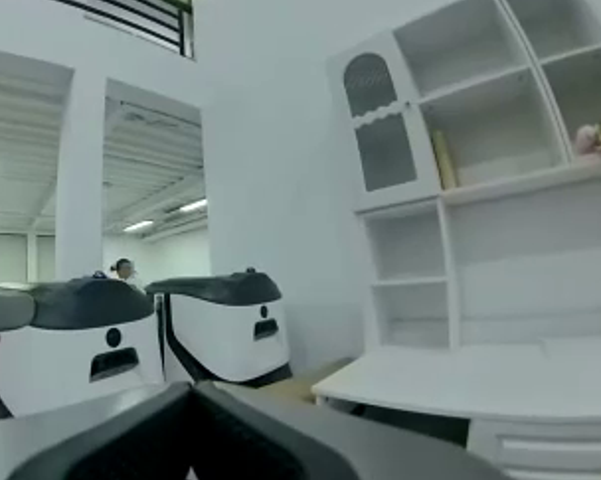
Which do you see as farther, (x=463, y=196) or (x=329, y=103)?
(x=329, y=103)

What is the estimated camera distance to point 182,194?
13.698 ft

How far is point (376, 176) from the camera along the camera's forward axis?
42.08 inches

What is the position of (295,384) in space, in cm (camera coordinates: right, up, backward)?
(0.4, -48.5, -98.0)

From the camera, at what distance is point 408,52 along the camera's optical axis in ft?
3.75

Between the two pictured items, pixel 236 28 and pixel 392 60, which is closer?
pixel 392 60

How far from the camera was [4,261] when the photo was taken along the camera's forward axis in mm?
3444

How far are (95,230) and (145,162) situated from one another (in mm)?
2234

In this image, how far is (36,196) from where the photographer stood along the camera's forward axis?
10.652 ft

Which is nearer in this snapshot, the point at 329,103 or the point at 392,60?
the point at 392,60

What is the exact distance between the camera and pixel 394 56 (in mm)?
1023

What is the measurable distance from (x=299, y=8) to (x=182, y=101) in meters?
1.01

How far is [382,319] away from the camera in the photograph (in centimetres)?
115.8

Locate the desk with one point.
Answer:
[540,390]

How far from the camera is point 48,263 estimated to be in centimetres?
404.5

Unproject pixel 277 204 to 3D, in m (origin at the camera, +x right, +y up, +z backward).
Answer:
(-0.119, 0.194, -1.644)

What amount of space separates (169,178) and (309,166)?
296.9 centimetres

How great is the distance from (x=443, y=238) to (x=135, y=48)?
2.16 metres
